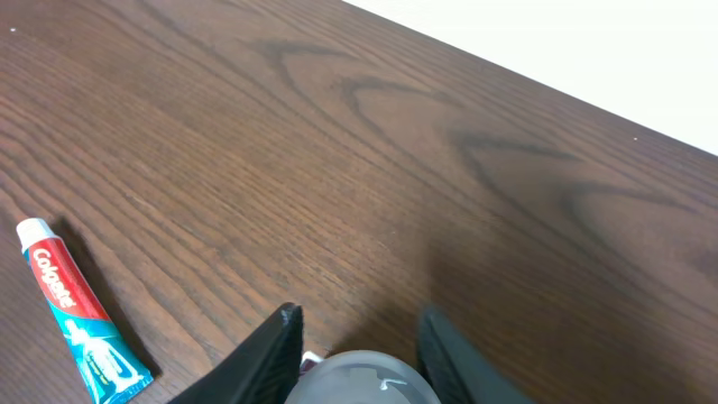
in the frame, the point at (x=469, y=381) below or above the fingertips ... below
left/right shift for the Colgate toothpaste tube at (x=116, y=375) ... left by 14.4 cm
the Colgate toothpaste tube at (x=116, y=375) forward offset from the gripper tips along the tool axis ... 8.0 cm
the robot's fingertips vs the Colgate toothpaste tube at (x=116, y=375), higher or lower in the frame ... higher
